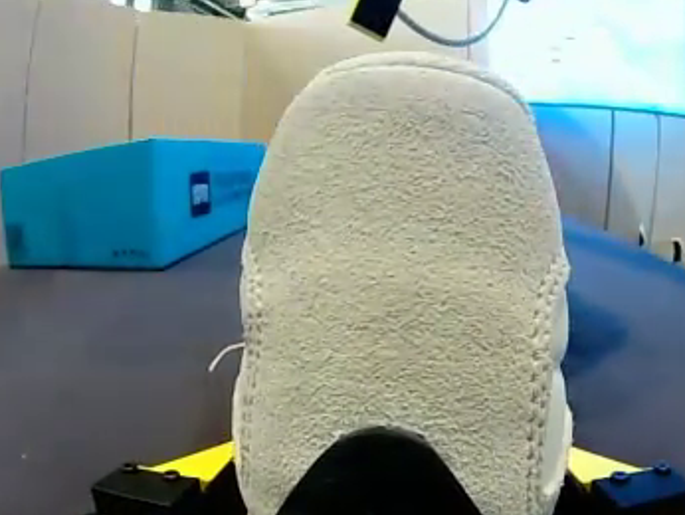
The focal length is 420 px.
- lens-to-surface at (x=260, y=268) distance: 7.7cm.
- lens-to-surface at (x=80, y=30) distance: 164.7cm.
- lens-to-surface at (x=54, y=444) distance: 14.3cm.
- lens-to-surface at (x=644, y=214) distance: 180.8cm.
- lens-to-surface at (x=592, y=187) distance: 192.8cm.
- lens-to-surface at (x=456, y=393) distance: 6.6cm.
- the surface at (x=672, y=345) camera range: 21.9cm.
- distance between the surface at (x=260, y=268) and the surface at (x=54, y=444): 15.7cm.
